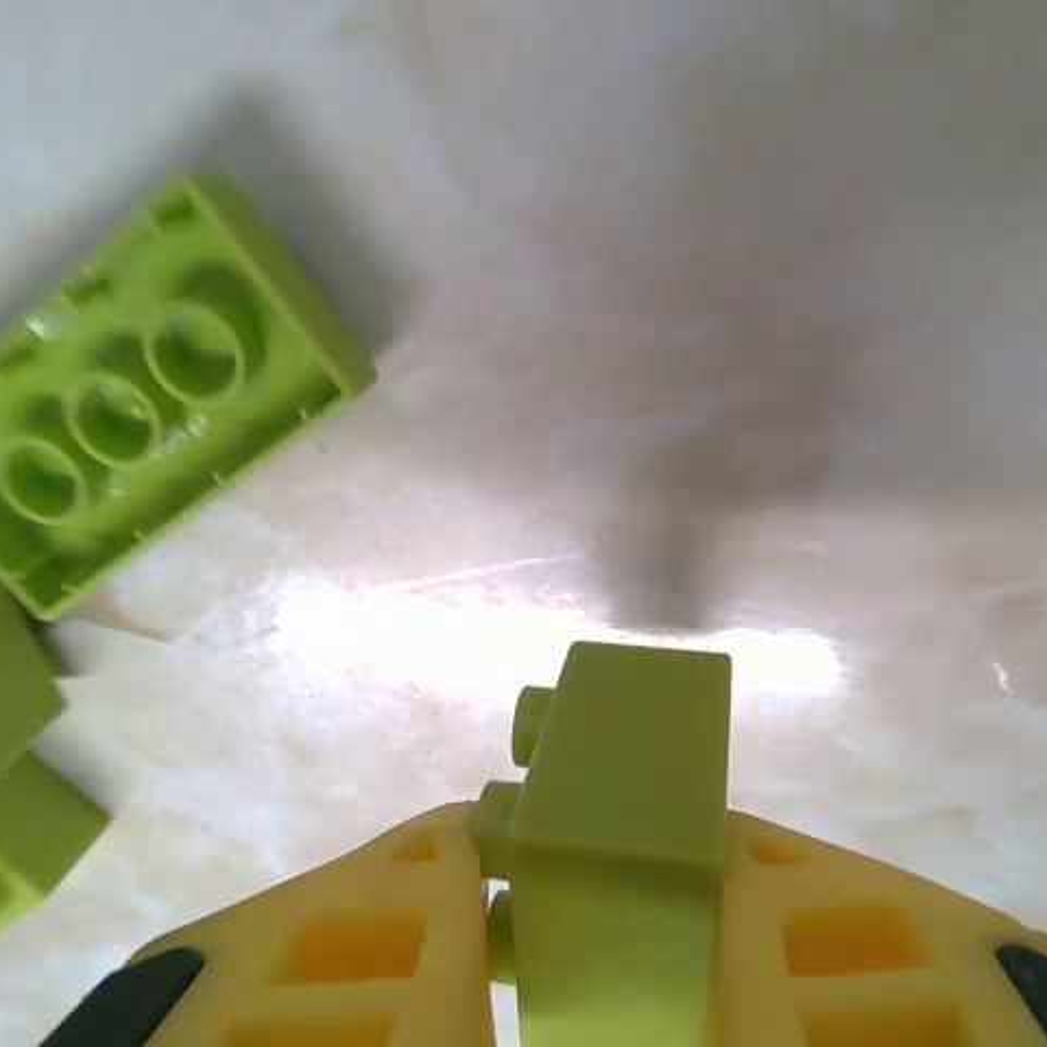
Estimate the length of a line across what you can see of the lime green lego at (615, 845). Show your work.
Physical size ~ 2.0 cm
Opposite edges: (507, 842), (725, 849)
Size in the image = sqrt((725 - 507)**2 + (849 - 842)**2) = 218 px
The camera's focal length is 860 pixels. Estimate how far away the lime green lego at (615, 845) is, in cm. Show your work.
Depth = focal length * physical size / size in the image = 860 * 2.0 / 218 = 7.9 cm
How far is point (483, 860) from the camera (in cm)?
8.1
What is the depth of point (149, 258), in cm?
10.2
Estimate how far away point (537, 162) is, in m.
0.10
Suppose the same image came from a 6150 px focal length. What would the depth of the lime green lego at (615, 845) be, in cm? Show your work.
Depth = focal length * physical size / size in the image = 6150 * 2.0 / 218 = 56.4 cm
